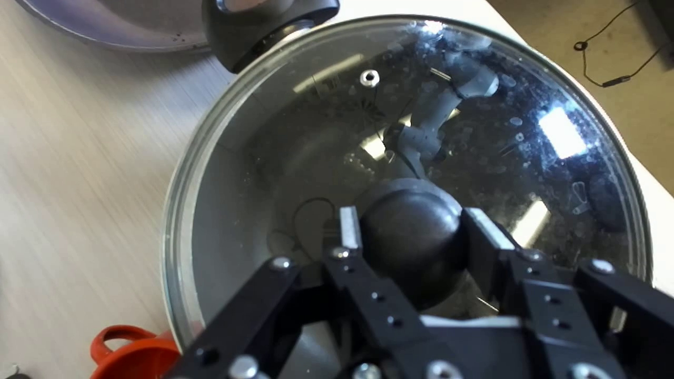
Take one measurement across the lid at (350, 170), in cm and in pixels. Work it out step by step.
True size ≈ 22.7 cm
Endpoints: (169, 196), (614, 133)
Size in the image = √((614 - 169)² + (196 - 133)²) = 449 px
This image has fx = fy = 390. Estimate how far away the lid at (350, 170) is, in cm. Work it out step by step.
Depth = focal length · true size / size in the image = 390 · 22.7 / 449 = 19.7 cm
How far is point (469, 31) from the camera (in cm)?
19.9
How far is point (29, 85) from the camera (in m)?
0.34
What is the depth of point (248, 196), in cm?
21.6
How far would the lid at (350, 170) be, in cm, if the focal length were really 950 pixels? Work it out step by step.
Depth = focal length · true size / size in the image = 950 · 22.7 / 449 = 48.0 cm
